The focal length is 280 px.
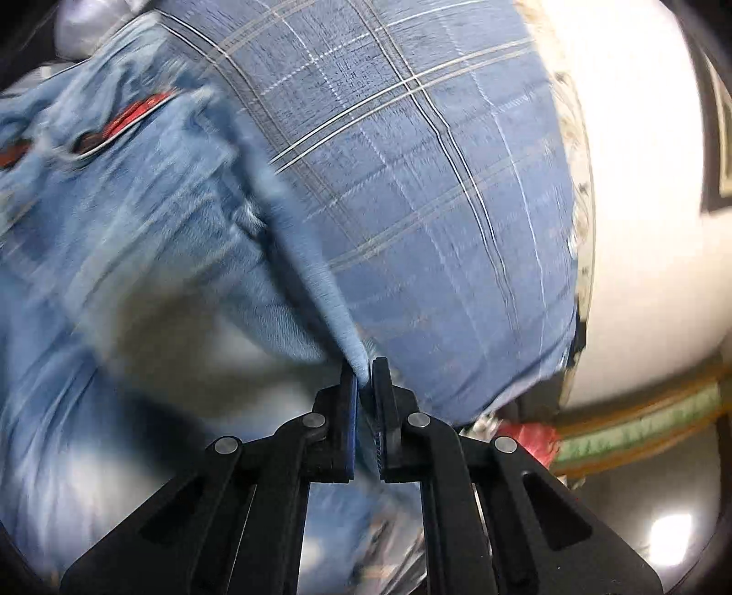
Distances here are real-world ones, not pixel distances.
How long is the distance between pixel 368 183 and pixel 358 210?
0.124 ft

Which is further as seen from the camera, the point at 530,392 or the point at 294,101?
the point at 530,392

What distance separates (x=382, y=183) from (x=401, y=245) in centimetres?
9.1

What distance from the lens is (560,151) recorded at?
0.312 meters

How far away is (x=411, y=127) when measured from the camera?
0.277m

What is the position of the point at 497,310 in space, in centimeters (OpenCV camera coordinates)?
(24.8, 1.9, 47.6)

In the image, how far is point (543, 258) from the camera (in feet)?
1.391

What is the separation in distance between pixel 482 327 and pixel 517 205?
0.237 m

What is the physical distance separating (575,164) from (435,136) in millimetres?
497

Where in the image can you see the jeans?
(137,238)

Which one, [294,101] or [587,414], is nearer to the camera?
[294,101]

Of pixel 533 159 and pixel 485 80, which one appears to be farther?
pixel 533 159

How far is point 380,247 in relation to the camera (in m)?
0.373

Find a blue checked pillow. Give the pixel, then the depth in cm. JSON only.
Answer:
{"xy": [411, 182], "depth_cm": 32.1}

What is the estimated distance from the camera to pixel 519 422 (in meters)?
0.811

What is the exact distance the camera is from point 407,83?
24.3 centimetres

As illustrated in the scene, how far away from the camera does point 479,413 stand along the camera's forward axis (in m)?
0.720

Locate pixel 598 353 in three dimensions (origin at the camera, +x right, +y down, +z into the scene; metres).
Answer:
(1.120, 0.255, 0.973)

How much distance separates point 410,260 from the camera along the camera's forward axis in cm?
39.1
